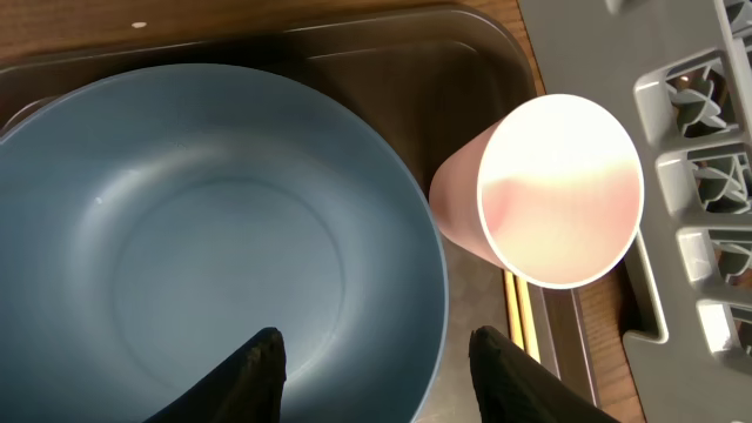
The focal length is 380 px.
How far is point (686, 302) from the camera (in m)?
0.204
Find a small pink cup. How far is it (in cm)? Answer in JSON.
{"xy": [536, 197], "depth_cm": 20.4}
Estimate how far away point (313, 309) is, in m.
0.208
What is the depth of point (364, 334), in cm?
20.5
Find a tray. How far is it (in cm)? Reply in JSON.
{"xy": [424, 68], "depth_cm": 22.5}
